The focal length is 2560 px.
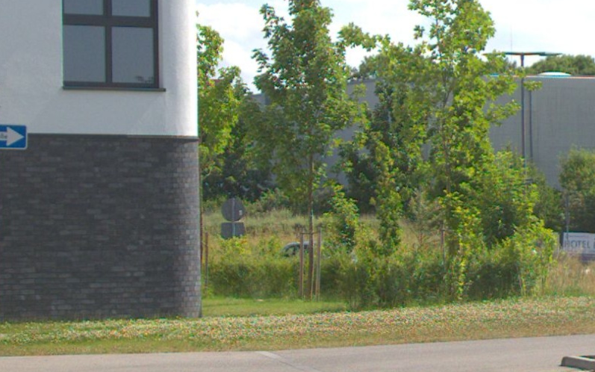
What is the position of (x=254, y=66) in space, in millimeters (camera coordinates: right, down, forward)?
(-948, -2617, 56510)

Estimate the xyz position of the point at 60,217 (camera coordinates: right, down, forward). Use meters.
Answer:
(-3.60, 0.48, 39.22)

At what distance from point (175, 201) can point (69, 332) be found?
5737 millimetres

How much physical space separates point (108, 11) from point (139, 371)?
13.4 meters

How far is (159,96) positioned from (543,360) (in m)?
13.3

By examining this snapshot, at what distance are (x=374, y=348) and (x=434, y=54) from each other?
13402mm

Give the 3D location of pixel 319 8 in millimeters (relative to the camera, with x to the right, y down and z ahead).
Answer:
(443, -3447, 50086)

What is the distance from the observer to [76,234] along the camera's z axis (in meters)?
39.3

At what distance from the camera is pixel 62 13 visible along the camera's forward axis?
3929 cm

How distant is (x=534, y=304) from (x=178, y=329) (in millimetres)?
6902

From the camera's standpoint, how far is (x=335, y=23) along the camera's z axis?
4980 cm

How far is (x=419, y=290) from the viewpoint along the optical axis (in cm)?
4124

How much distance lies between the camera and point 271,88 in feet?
164

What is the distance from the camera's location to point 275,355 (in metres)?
30.2

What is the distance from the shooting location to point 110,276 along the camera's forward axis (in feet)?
130

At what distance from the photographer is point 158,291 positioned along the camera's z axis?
39978 mm

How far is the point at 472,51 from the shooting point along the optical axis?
43265mm
